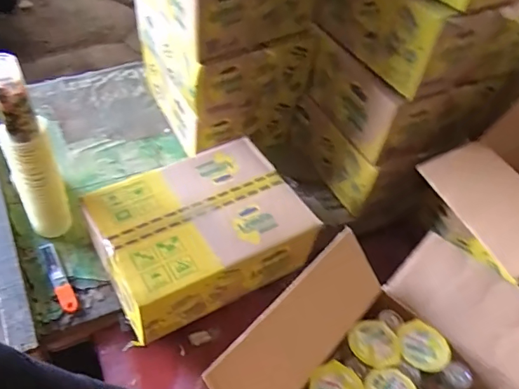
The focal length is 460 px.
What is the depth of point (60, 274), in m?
0.814
